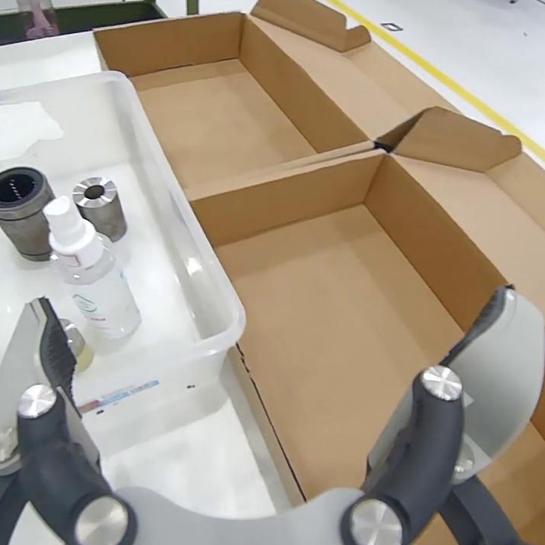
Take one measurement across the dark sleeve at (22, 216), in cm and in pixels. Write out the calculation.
Real size ≈ 5.2 cm
Edge pixels: (2, 231), (54, 194)
Size in the image = √((54 − 2)² + (231 − 194)²) = 64 px
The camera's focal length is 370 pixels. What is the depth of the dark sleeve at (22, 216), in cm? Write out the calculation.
Depth = focal length × real size / size in the image = 370 × 5.2 / 64 = 30.1 cm
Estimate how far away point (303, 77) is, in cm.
44.2
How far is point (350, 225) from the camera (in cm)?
39.4
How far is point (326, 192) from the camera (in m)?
0.374
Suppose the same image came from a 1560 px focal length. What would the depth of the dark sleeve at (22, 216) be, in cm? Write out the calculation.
Depth = focal length × real size / size in the image = 1560 × 5.2 / 64 = 126.8 cm
